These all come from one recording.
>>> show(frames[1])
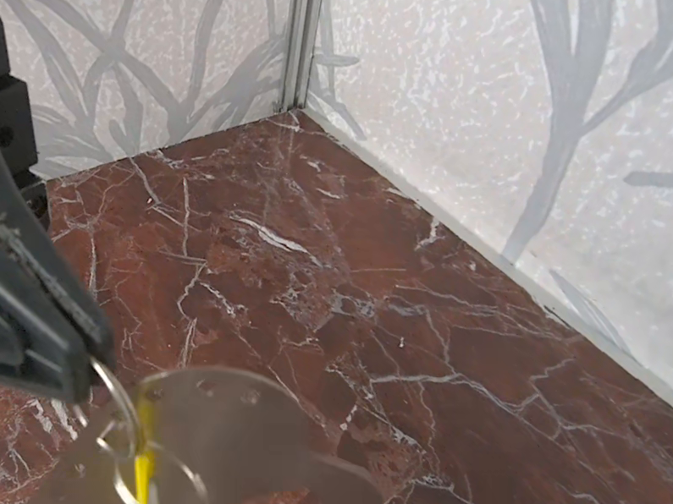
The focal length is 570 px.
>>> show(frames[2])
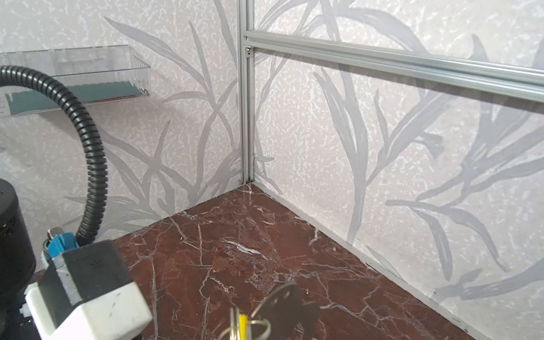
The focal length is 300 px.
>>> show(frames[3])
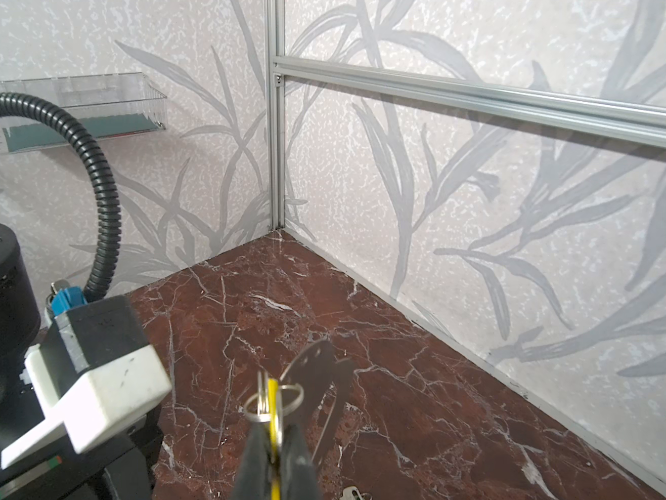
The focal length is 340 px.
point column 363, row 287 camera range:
30.2 inches
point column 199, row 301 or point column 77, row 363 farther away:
point column 199, row 301
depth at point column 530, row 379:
24.6 inches
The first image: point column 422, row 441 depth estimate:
20.7 inches
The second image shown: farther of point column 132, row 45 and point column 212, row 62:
point column 212, row 62
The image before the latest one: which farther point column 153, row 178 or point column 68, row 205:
point column 153, row 178
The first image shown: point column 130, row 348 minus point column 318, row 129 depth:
-13.4 inches
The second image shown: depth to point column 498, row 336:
21.5 inches
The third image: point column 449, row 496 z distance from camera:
18.2 inches
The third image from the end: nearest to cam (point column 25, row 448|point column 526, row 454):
point column 25, row 448
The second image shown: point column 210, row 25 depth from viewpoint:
30.0 inches
